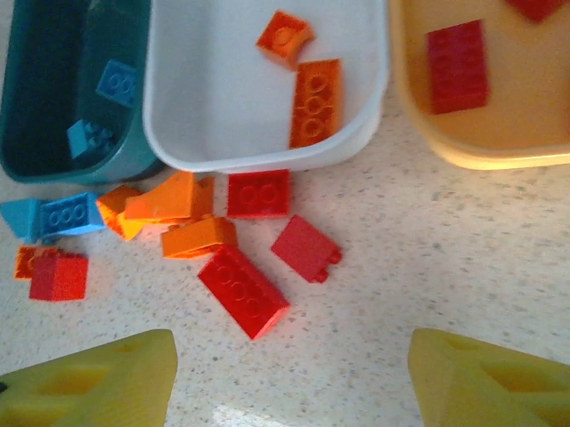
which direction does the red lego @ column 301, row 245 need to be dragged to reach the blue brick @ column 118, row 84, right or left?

left

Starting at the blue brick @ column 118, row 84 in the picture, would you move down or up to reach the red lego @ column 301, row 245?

down

